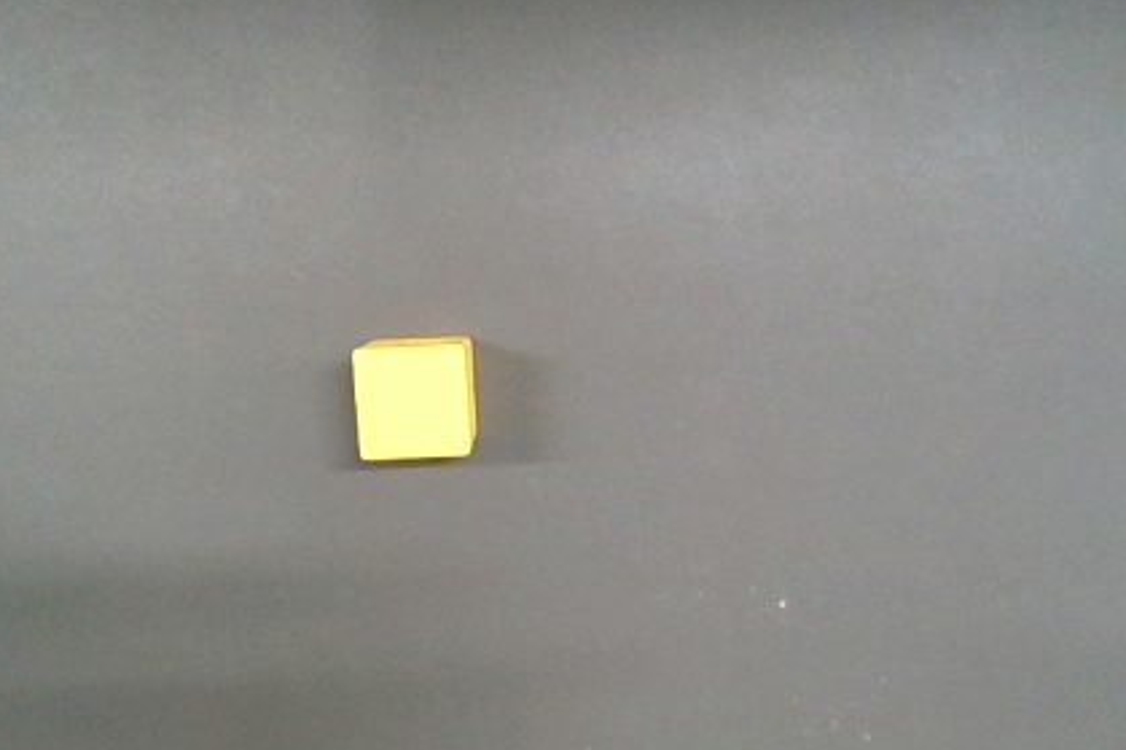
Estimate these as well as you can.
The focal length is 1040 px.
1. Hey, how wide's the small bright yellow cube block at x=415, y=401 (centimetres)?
I'd say 5.2 centimetres.
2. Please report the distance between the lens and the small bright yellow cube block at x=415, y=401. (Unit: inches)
Depth: 18.1 inches.
